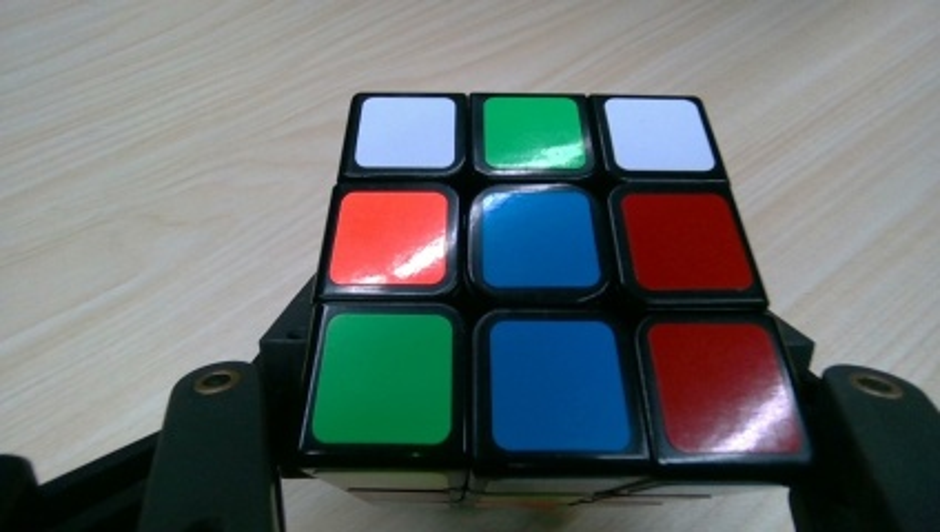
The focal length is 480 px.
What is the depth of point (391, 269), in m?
0.068
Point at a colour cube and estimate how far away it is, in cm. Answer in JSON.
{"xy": [550, 360], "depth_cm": 6.2}
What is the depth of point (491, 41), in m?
0.207
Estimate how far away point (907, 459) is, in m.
0.054
